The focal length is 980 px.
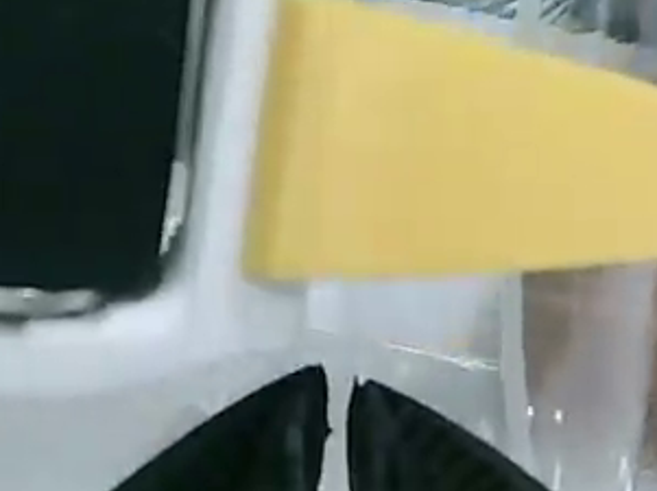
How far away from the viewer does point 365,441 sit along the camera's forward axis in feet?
0.411

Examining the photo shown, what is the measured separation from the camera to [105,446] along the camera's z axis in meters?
0.327

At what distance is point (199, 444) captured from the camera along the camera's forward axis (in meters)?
0.118

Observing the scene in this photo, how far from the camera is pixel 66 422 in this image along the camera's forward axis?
0.335m

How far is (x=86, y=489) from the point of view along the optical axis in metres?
0.312
